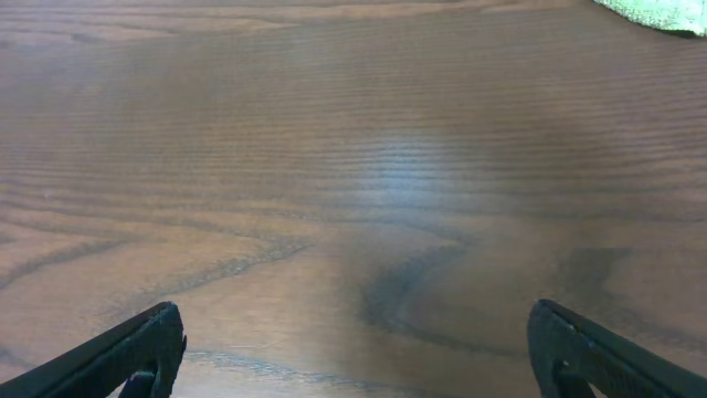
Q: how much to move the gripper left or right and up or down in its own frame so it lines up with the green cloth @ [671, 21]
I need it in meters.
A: right 0.199 m / up 0.079 m
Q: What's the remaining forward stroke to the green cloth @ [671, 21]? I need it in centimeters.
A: roughly 17.8 cm
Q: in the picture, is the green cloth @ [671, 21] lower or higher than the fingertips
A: higher
